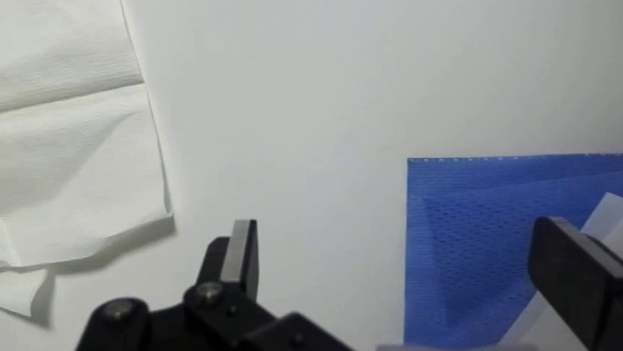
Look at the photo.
[INFO] camera depth of the surface at (548, 152): 9.7 inches
[INFO] the counter at (285, 79) distance from lens: 9.5 inches
[INFO] camera-to-surface at (461, 161) distance: 9.7 inches
